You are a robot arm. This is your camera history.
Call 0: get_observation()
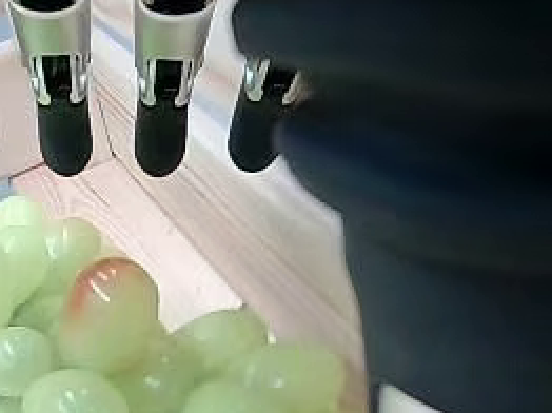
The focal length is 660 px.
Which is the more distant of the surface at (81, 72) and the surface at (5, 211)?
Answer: The surface at (5, 211)
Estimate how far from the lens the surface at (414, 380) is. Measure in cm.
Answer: 6.3 cm
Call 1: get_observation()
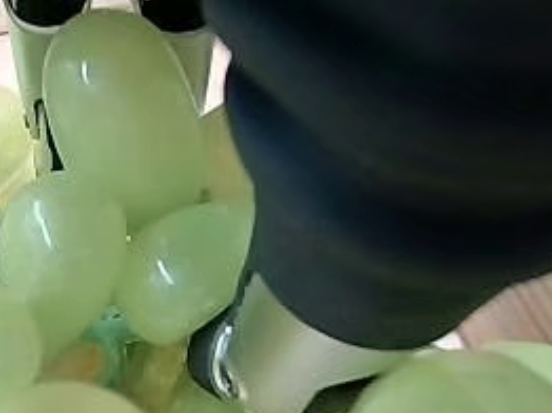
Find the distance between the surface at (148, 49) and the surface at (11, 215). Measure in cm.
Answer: 3.6 cm
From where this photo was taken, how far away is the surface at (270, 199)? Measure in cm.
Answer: 6.8 cm
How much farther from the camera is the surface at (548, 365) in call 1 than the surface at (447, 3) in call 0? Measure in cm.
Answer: 9.0 cm
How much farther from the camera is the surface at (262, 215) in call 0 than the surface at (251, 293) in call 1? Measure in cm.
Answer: 10.6 cm
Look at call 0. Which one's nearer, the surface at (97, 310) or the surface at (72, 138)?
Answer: The surface at (97, 310)
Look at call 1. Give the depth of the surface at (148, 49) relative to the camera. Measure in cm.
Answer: 11.7 cm
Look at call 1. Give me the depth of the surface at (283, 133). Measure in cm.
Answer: 6.5 cm
